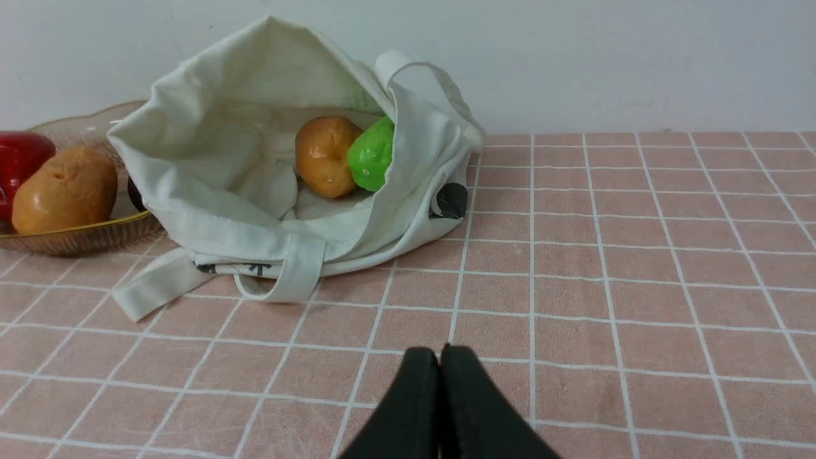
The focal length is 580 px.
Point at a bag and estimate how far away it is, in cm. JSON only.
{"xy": [224, 210], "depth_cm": 39.2}
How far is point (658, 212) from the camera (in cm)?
46.4
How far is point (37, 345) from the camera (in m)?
0.38
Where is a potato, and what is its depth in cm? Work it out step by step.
Location: (326, 155)
Endpoints: (321, 196), (331, 116)
Size in the image = √((331 − 321)² + (196 − 116)²) = 81 px
Physical size ≈ 6.7 cm
Distance = focal length × physical size ÷ size in the image = 580 × 6.7 ÷ 81 = 48.0 cm
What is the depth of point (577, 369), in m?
0.33
